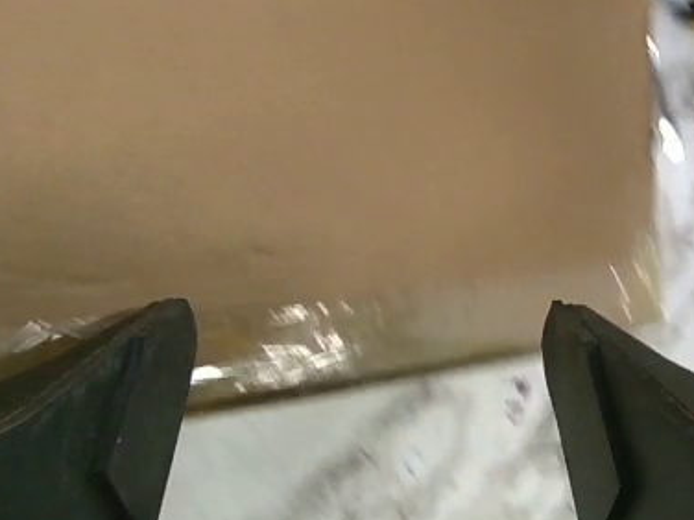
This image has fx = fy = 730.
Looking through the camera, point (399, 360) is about eight inches away.
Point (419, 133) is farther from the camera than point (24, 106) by two inches.
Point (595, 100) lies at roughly ten inches from the camera.
